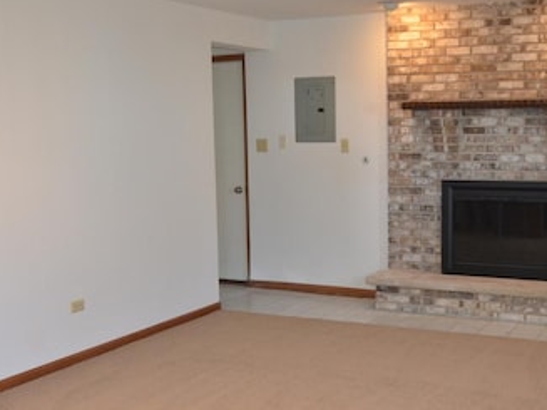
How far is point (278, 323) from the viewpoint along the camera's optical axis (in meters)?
6.02

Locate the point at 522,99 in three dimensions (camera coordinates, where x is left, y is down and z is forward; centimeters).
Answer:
(-191, -81, 591)

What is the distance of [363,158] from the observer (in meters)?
6.76

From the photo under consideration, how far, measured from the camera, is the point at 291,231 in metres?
7.16

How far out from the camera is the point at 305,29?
6881mm

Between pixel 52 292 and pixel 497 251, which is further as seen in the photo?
pixel 497 251

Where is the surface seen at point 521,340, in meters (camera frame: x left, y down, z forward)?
(-1.72, 0.94, 5.33)

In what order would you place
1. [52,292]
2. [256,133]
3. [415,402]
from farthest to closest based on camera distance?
[256,133]
[52,292]
[415,402]

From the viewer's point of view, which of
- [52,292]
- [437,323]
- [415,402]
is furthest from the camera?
[437,323]

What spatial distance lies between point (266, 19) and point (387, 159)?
1.61 metres

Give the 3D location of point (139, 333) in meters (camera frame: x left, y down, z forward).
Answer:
(0.94, 0.92, 5.68)

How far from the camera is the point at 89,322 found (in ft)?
17.3

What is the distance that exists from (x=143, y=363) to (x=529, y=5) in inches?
151

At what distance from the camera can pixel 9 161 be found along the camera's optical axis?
4.65m

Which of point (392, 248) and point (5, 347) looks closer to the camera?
point (5, 347)

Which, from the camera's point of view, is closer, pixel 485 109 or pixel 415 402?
pixel 415 402

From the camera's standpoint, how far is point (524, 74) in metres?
5.95

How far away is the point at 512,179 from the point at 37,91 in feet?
11.6

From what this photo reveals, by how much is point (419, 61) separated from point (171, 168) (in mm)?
2170

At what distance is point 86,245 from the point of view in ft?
17.1

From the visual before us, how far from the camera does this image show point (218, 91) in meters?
7.51

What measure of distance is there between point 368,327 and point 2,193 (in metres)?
2.74

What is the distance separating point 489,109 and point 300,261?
219 centimetres
